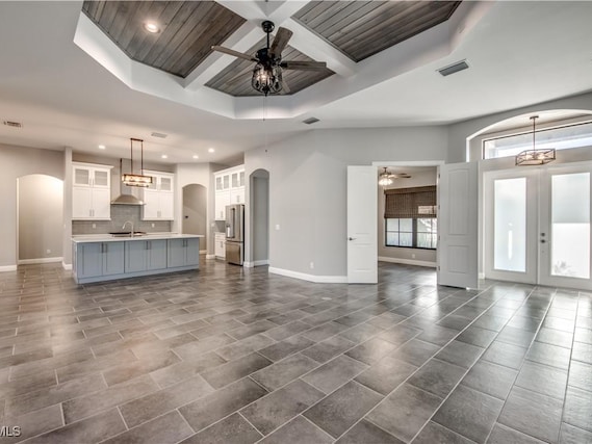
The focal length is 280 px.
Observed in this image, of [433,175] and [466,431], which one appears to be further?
[433,175]

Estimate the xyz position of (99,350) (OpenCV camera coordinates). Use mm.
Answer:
(-1942, 1269, 2639)

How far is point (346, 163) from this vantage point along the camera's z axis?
5797mm

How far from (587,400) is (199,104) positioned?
5621 mm

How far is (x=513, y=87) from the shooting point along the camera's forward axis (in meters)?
4.08

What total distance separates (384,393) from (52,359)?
294 centimetres

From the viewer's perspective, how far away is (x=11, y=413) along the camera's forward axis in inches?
68.8

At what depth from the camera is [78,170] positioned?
7293 mm

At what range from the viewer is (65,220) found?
7143mm

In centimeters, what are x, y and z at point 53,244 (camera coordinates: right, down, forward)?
(-755, 71, 826)

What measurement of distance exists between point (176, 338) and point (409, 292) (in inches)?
152

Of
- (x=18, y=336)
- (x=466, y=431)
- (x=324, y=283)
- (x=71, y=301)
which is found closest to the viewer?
(x=466, y=431)

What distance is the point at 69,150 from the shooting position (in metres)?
7.03

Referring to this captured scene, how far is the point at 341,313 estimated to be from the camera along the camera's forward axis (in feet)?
12.7

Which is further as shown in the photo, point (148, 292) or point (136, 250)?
point (136, 250)

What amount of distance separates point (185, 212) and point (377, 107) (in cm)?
777

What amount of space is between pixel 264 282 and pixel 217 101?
3.59m

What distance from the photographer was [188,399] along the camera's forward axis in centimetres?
196

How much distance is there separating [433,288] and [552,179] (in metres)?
3.15

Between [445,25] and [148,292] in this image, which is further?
[148,292]

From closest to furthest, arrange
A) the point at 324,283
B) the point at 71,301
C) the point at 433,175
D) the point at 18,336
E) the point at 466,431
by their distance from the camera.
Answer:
the point at 466,431 < the point at 18,336 < the point at 71,301 < the point at 324,283 < the point at 433,175

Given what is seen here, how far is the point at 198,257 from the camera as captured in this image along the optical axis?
23.1 ft

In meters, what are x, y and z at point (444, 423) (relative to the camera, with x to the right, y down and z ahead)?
(0.95, 1.29, 1.84)
